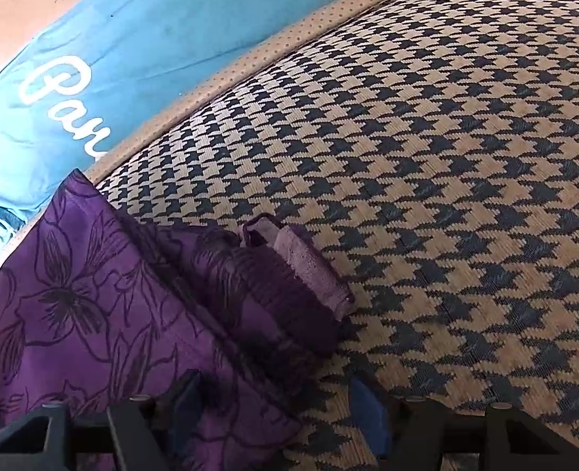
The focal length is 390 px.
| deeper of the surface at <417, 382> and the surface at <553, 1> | surface at <553, 1> |
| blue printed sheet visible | yes |
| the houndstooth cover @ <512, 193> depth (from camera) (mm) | 178 |
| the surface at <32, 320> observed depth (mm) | 212 |
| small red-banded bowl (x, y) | no small red-banded bowl in view |
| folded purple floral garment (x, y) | <96, 311> |
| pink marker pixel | no pink marker visible |
